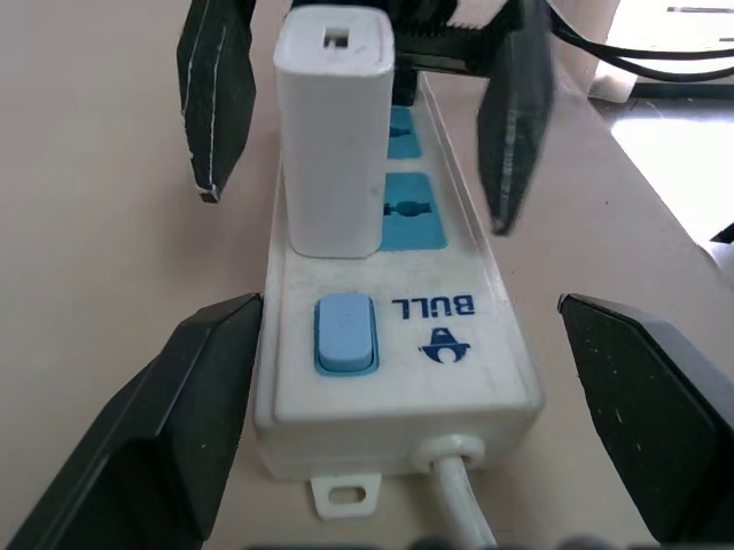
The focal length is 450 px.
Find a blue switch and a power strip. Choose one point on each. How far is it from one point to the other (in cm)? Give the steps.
Blue switch: at (345, 315), depth ≈ 9.9 cm
Power strip: at (452, 386), depth ≈ 9.1 cm
Difference across the image ≈ 2.6 cm
Depth difference = 9.9 − 9.1 = 0.8 cm
Total distance = √(difference across the image² + depth difference²) = √(2.6² + 0.8²) = 2.7 cm
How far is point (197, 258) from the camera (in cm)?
15.6
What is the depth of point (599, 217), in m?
0.180
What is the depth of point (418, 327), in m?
0.101
